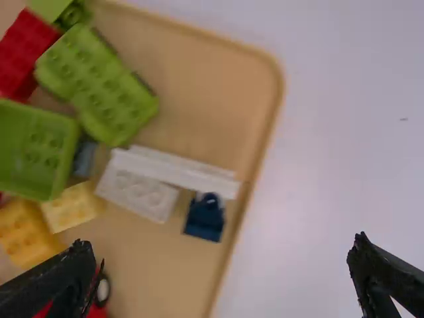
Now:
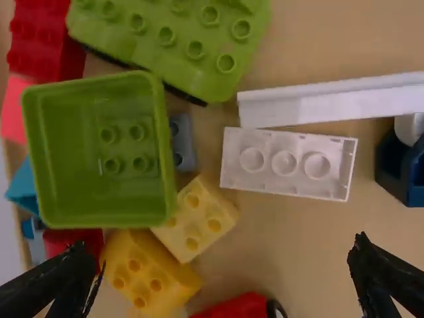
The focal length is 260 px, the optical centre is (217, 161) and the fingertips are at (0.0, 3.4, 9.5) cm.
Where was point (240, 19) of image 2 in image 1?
[137, 109]
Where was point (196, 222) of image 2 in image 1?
[70, 209]
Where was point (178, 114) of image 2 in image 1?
[86, 142]
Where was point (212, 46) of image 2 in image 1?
[118, 114]
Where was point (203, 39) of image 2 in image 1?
[114, 109]
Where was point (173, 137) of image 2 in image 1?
[78, 153]
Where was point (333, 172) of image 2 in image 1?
[161, 206]
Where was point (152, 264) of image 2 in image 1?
[30, 227]
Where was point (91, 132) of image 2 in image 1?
[23, 133]
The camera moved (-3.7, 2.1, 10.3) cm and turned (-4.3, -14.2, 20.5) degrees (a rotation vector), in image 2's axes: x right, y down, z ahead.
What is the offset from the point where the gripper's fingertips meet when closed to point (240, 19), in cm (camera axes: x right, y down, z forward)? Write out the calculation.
Match in image 1: (137, 109)
Lens distortion: small
Without the rotation = (137, 109) rotated by (4.3, 14.2, -20.5) degrees = (186, 111)
Parallax in y = 111 − 19 = 92 px
Pixels from centre = 111 − 161 = -50 px
Depth = (focal length × move down − pixels from centre × move ahead) / parallax = (260 × 2.1 − (-50) × 10.3) / 92 = (546 − (-515)) / 92 = 1061 / 92 = 11.5 cm
Right of the camera = (x − centre x) × depth / focal length = (240 − 217) × 11.5 / 260 = 1.0 cm
Down from the camera = (y − centre y) × depth / focal length = (19 − 161) × 11.5 / 260 = -6.3 cm
Offset = (right, down, depth) − fingertips = (1.0, -6.3, 11.5) − (0.0, 3.4, 9.5) = (1.0, -9.7, 2.0) cm
Between the fingers? no
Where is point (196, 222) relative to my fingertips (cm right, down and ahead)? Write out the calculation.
Match in image 1: (70, 209)
Lens distortion: small
Without the rotation = (70, 209) rotated by (4.3, 14.2, -20.5) degrees = (166, 219)
Parallax in x = 166 − 196 = -30 px
Pixels from centre = 166 − 217 = -51 px
Depth = (focal length × move right − pixels from centre × move ahead) / parallax = (260 × (-3.7) − (-51) × 10.3) / (-30) = (-962 − (-525.3)) / (-30) = -436.7 / (-30) = 14.6 cm
Right of the camera = (x − centre x) × depth / focal length = (196 − 217) × 14.6 / 260 = -1.2 cm
Down from the camera = (y − centre y) × depth / focal length = (222 − 161) × 14.6 / 260 = 3.4 cm
Offset = (right, down, depth) − fingertips = (-1.2, 3.4, 14.6) − (0.0, 3.4, 9.5) = (-1.2, 0.0, 5.1) cm
Between the fingers? no
